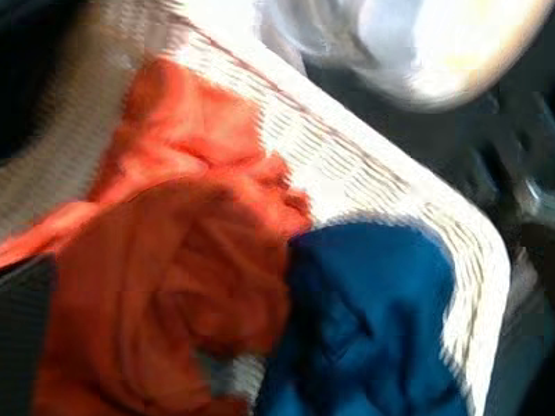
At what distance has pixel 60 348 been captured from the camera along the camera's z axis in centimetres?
28.7

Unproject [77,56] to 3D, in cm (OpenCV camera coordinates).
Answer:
(-13.5, -10.3, 36.0)

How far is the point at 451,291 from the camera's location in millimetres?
323

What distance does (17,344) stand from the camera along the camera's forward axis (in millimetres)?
85

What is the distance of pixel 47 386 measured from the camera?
29.1 cm

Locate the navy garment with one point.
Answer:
[353, 362]

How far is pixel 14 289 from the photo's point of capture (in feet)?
0.28

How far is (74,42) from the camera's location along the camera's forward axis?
1.189 feet

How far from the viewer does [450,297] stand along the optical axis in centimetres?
32.2

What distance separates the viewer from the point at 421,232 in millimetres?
314

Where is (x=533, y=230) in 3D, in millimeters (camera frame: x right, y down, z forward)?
(45, 4, 97)
